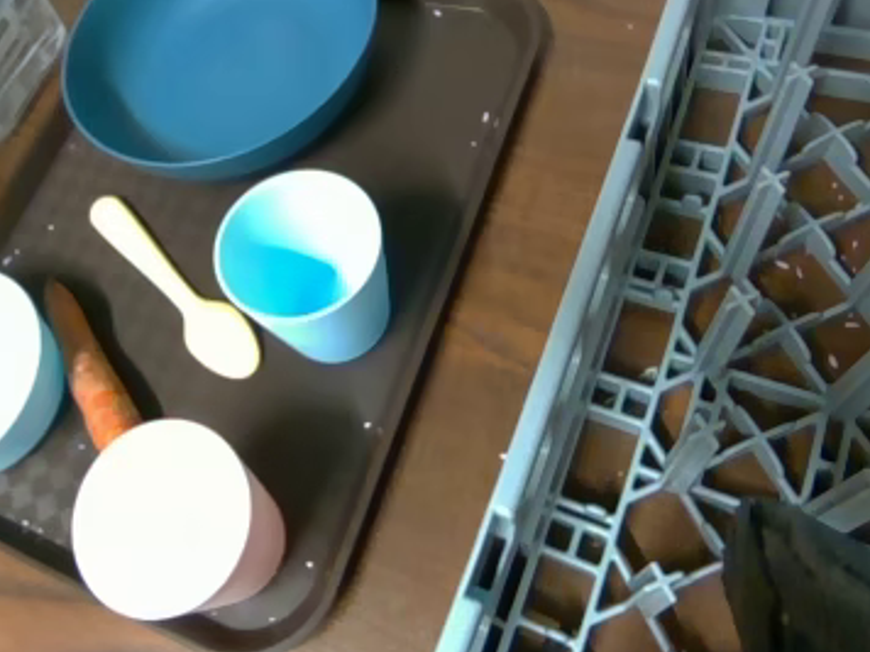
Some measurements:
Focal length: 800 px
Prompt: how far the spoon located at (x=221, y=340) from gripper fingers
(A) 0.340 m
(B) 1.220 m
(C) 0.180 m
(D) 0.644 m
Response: A

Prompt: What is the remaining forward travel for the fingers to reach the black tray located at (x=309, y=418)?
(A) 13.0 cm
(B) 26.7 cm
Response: B

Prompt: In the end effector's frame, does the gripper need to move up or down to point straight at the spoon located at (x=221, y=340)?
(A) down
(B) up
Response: A

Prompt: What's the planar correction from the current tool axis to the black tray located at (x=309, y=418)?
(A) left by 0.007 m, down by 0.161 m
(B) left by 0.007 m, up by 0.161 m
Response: A

